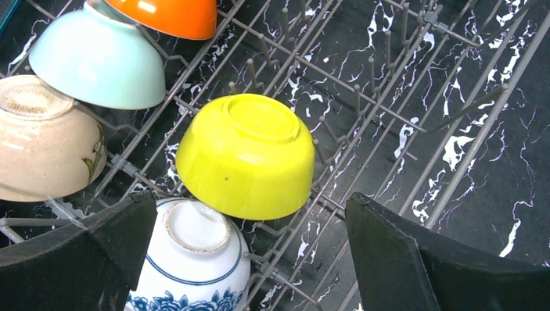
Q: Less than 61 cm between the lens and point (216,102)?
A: Yes
